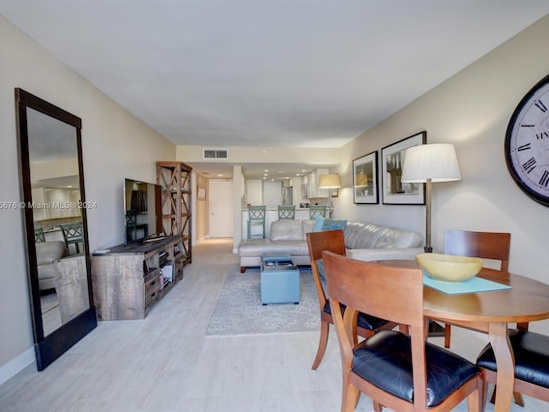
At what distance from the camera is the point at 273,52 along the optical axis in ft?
7.30

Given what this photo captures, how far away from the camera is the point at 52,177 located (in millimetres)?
2246

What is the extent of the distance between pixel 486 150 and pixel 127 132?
13.0ft

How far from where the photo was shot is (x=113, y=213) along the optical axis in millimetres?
3225

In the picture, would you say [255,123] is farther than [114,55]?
Yes

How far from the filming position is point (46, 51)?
226cm

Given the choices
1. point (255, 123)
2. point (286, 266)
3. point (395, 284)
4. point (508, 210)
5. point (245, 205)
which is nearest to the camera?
point (395, 284)

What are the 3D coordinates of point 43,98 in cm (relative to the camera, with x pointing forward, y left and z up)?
(227, 183, 86)

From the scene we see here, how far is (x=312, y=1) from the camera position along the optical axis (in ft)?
5.44

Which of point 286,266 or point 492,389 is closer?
point 492,389

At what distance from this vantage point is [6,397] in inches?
67.5

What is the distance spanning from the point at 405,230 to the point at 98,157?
354cm

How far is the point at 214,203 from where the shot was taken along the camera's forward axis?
356 inches

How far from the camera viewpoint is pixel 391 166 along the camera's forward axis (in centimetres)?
376

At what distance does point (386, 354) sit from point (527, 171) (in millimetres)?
1690

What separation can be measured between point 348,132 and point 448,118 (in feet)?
7.01

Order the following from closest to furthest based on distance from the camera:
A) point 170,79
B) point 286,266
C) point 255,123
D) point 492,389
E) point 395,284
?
point 395,284 → point 492,389 → point 170,79 → point 286,266 → point 255,123

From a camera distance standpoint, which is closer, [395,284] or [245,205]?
[395,284]

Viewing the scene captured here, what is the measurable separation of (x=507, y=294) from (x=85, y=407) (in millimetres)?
2289

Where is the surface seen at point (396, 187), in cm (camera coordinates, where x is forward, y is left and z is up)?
(363, -162, 25)

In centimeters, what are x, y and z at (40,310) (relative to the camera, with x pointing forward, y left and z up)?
(205, 168, -76)

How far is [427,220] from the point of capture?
2.50 m

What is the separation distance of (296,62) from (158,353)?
8.61ft
